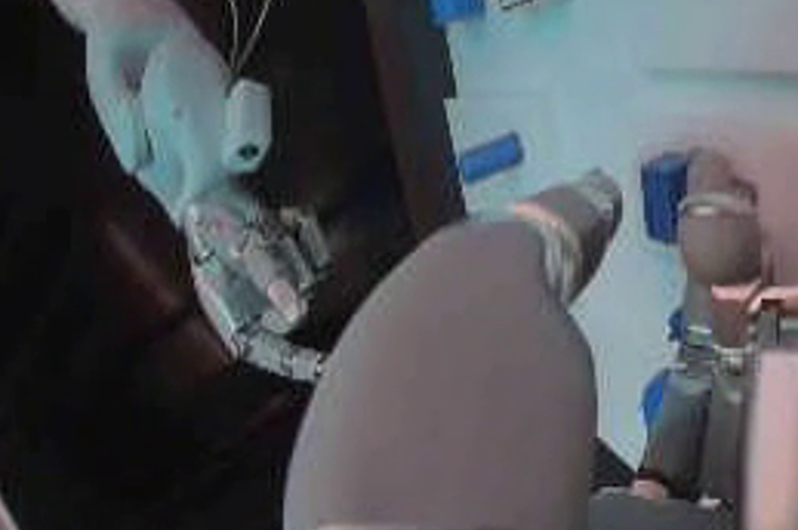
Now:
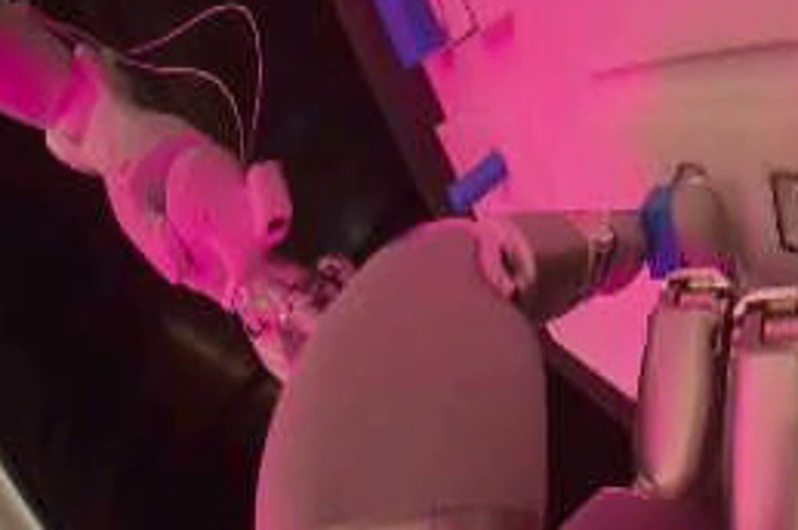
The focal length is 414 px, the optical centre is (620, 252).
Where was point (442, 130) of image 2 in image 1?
[451, 101]
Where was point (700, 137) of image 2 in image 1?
[754, 152]
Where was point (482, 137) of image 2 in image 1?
[499, 116]
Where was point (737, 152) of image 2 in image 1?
[793, 174]
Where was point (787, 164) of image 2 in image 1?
out of view
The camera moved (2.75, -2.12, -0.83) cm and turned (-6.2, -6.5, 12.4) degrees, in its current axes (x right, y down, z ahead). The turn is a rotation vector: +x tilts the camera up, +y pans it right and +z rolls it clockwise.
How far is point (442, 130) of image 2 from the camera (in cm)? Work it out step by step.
Same point in image 1: (451, 101)
Lens distortion: too large to triangulate
Depth by eye: about 31.6 cm
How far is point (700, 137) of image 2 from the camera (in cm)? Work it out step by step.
Same point in image 1: (754, 152)
Lens distortion: too large to triangulate
Depth by eye: about 13.3 cm
